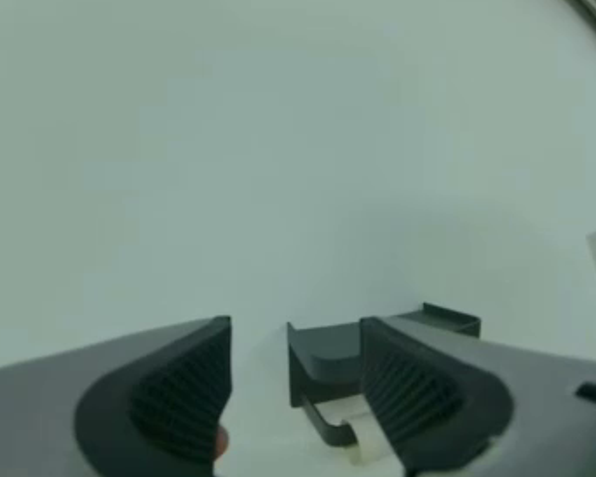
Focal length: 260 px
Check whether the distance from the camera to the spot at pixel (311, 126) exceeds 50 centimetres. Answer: Nope.
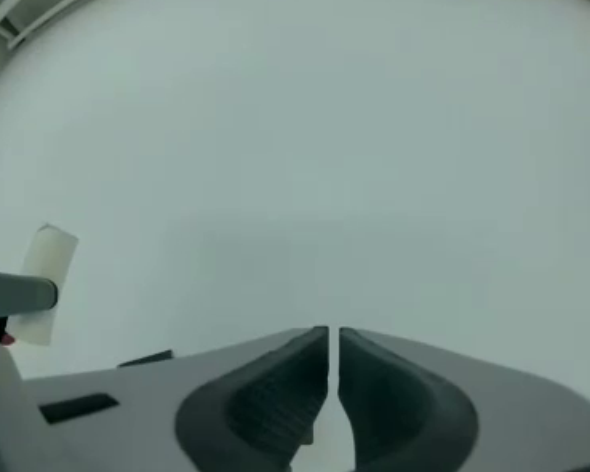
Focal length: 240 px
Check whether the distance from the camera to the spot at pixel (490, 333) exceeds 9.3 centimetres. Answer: Yep.
